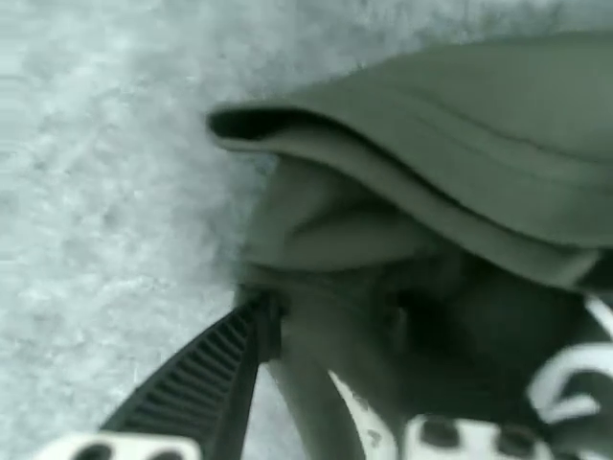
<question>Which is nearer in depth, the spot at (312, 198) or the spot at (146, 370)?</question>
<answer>spot at (312, 198)</answer>
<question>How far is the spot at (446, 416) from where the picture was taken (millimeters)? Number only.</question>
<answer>77</answer>
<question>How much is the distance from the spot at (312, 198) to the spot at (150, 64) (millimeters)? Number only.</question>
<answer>55</answer>
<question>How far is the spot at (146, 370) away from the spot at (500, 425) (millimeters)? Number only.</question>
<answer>100</answer>
